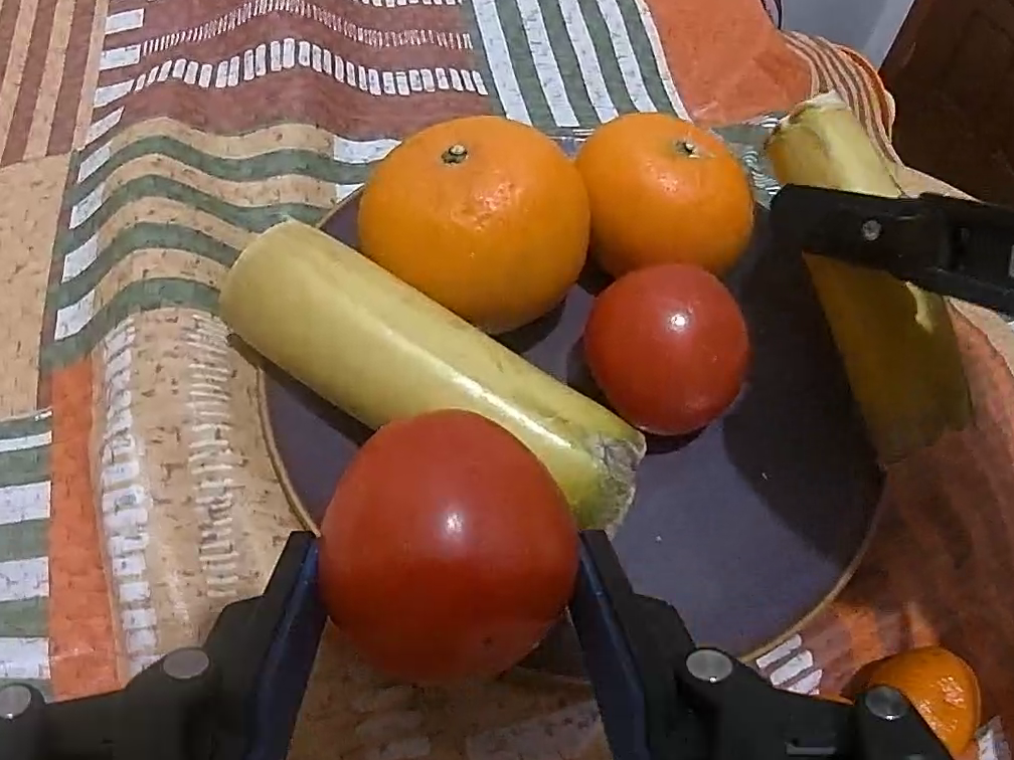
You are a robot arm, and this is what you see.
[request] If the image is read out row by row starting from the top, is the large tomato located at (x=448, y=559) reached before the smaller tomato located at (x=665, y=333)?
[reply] no
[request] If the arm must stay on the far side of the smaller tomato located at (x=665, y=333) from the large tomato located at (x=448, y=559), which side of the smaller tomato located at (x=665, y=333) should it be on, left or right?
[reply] right
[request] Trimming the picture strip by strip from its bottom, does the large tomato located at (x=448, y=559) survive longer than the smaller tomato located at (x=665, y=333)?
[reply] no
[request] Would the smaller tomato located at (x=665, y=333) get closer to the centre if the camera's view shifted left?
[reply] no
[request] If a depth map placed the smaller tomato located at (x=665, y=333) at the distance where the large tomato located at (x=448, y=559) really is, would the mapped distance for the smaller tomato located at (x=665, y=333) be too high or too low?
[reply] too low
